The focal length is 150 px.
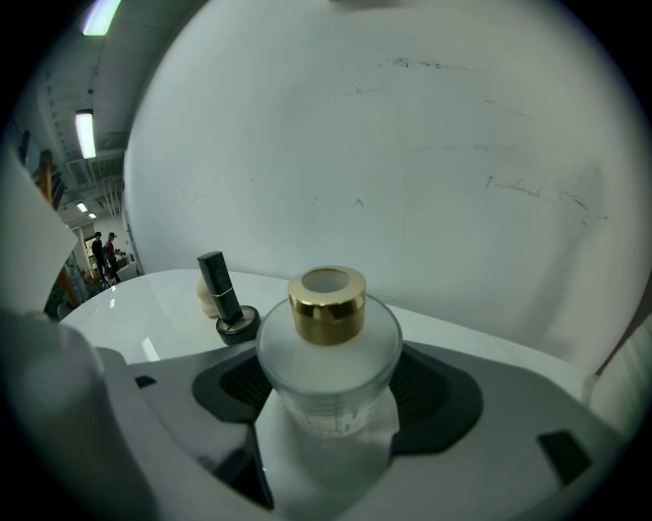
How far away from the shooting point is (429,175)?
139 millimetres

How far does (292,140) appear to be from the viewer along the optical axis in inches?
7.15

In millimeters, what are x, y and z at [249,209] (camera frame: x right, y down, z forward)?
(-143, -96, 252)

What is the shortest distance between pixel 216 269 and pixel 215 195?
26.6 cm

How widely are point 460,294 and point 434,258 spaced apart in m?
0.07

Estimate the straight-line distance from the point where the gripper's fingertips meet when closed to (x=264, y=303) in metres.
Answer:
0.14

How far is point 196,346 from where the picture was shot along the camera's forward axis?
0.14 m

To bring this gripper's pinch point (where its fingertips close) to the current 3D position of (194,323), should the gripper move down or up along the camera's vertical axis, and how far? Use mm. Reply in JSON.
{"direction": "down", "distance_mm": 38}

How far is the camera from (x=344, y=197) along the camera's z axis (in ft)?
0.61

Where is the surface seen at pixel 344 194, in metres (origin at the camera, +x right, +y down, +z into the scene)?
(0.021, -0.085, 0.184)

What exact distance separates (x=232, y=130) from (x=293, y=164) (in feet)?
0.57

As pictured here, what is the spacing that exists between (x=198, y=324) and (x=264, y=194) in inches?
8.84

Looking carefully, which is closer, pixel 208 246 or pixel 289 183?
pixel 289 183

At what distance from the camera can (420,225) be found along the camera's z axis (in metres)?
0.16

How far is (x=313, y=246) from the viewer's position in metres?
0.23

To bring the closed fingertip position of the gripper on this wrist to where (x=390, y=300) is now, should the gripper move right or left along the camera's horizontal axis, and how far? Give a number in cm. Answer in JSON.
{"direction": "right", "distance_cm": 9.6}

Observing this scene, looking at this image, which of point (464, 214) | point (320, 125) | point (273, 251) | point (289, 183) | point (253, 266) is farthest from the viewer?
point (253, 266)

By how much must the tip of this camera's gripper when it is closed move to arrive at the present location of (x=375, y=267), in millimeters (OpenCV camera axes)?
(70, -46, 93)

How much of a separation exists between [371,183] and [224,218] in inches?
11.80

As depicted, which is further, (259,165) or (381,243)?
(259,165)

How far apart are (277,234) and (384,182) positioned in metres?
0.18

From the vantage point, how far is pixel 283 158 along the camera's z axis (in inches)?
7.71

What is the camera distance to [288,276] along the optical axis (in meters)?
0.27

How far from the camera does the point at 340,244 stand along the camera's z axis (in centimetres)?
20.9

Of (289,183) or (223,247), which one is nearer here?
(289,183)

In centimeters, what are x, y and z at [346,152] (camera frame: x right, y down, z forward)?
(2.3, -13.5, 16.4)

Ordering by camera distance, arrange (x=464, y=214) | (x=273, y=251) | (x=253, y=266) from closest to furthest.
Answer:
(x=464, y=214), (x=273, y=251), (x=253, y=266)
